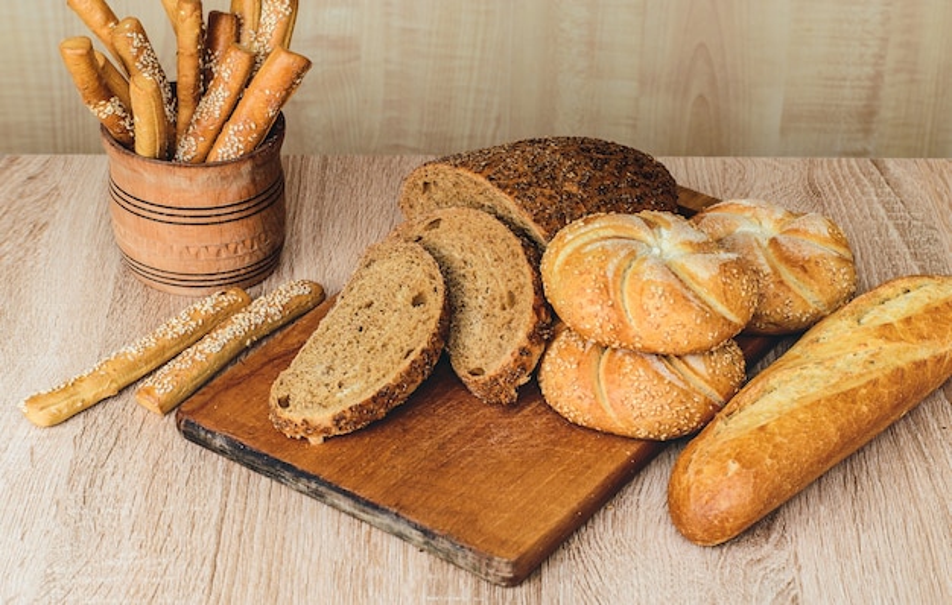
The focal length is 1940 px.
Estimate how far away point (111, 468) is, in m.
0.96
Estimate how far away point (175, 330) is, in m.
1.04
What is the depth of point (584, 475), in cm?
94.4
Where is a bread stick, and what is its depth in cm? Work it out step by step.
Location: (133, 361)
Opposite edges: (29, 418), (245, 294)
Apparent span = sqrt((245 - 29)**2 + (418 - 294)**2) = 249 px
True span ~ 13.1 cm
Distance = focal length * true span / apparent span = 1940 * 13.1 / 249 = 102.1 cm
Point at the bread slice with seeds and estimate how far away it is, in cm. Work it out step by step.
Location: (367, 345)
Opposite edges: (295, 437), (432, 257)
Apparent span = sqrt((432 - 295)**2 + (437 - 257)**2) = 226 px
True span ~ 11.5 cm
Distance = focal length * true span / apparent span = 1940 * 11.5 / 226 = 98.7 cm
